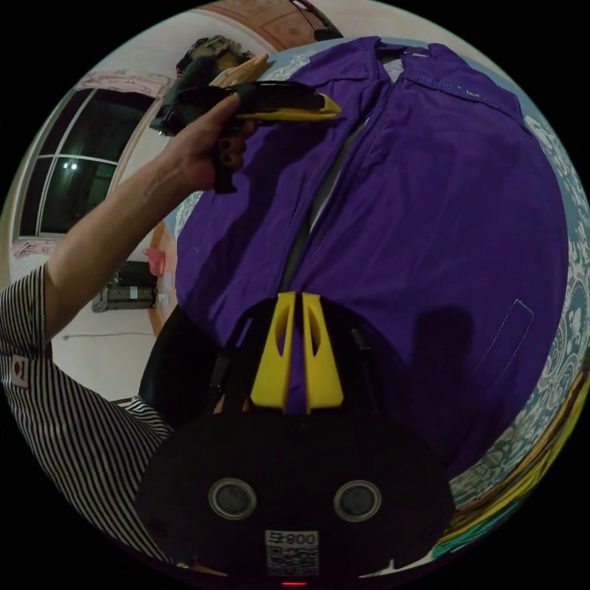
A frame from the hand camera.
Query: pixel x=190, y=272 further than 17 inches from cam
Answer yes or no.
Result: no
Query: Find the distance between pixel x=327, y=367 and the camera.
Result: ~2.8 inches
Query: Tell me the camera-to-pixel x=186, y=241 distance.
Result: ~13.0 inches
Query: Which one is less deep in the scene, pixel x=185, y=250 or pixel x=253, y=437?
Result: pixel x=253, y=437
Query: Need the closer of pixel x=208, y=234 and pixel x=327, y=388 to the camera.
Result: pixel x=327, y=388
